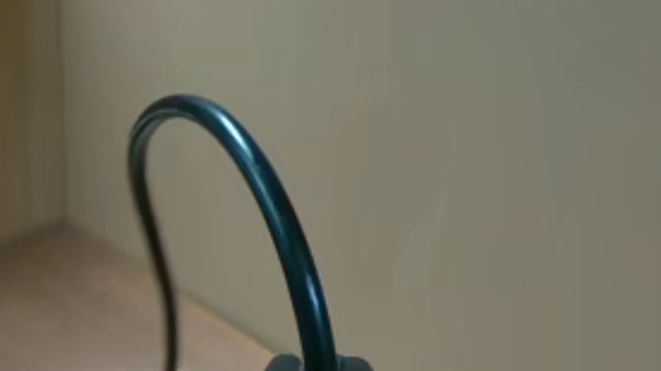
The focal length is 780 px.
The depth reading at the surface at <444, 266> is 0.761 meters.
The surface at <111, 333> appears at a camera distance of 0.958 meters.
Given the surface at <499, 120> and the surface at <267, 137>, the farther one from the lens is the surface at <267, 137>.
